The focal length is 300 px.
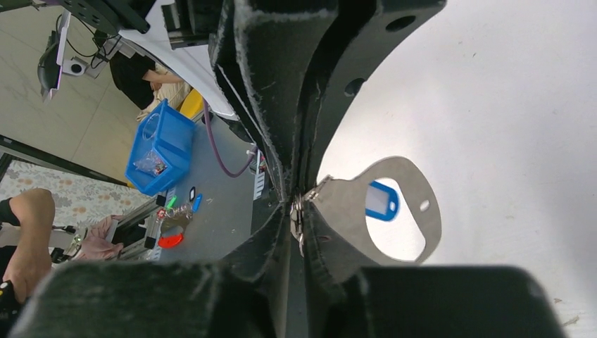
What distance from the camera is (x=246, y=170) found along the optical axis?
64.1 centimetres

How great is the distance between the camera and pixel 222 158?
739 mm

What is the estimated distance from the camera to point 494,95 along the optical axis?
36.0 centimetres

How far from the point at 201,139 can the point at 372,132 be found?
1.842 feet

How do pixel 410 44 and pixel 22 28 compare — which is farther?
pixel 22 28

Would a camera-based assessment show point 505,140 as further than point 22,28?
No

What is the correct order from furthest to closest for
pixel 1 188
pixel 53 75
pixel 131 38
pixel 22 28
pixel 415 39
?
1. pixel 22 28
2. pixel 1 188
3. pixel 53 75
4. pixel 415 39
5. pixel 131 38

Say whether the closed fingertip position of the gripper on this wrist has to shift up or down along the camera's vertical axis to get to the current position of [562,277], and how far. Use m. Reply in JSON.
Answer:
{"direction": "down", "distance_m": 0.072}

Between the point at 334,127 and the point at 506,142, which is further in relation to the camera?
the point at 506,142

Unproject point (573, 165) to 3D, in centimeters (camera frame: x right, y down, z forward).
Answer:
(25.7, -0.6, 28.2)

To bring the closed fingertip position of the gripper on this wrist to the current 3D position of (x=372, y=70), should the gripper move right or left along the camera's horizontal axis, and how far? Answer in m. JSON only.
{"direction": "right", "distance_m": 0.026}

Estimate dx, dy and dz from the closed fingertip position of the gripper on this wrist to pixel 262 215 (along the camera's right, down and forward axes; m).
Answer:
(-0.063, 0.059, 0.393)

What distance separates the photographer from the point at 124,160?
254.0cm

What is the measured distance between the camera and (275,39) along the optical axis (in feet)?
0.23

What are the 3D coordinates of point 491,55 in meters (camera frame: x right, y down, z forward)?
(0.247, -0.149, 0.385)

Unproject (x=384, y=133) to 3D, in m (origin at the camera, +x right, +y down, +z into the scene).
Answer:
(0.126, -0.056, 0.445)

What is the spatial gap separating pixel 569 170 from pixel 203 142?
773mm

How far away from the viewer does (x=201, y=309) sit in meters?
0.03

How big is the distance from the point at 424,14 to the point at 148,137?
95.1cm

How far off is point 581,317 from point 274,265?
11.58 inches

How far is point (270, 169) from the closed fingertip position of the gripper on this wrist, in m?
0.03

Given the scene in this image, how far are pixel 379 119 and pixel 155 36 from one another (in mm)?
321

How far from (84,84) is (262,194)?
259.3cm

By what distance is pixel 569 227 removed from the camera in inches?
10.43

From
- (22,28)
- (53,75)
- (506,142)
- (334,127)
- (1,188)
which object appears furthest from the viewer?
(22,28)

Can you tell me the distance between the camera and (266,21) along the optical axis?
0.06 meters

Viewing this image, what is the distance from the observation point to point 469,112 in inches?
14.65
